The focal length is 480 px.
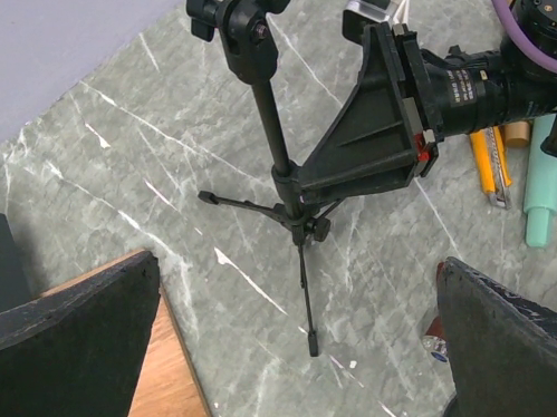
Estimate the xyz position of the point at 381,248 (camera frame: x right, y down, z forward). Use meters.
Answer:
(0.102, 0.039, 0.469)

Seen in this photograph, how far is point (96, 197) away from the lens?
52.8cm

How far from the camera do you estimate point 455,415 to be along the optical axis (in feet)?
1.309

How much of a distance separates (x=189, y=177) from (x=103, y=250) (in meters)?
0.113

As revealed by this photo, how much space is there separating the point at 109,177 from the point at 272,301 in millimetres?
225

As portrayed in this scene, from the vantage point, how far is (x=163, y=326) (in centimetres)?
45.5

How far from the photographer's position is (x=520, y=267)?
445 mm

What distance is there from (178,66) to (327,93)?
182 millimetres

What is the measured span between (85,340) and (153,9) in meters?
0.576

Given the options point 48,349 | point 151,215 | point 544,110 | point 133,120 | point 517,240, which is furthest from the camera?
point 133,120

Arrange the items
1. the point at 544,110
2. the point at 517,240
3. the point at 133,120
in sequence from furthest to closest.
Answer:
the point at 133,120, the point at 517,240, the point at 544,110

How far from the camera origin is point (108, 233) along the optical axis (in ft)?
1.676

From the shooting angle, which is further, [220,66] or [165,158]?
[220,66]

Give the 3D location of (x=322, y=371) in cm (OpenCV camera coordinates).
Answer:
(4.0, 14.8, 43.5)

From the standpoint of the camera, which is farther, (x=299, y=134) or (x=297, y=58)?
(x=297, y=58)

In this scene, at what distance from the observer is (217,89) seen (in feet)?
1.839

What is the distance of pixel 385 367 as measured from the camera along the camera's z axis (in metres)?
0.428

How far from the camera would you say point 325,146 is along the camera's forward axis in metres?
0.329

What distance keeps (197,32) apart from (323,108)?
0.334 meters

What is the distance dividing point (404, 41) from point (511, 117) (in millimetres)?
93

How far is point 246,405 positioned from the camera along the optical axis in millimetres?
433

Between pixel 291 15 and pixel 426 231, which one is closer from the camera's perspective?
pixel 426 231

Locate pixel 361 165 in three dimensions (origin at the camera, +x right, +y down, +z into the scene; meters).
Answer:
(0.056, -0.029, 0.318)
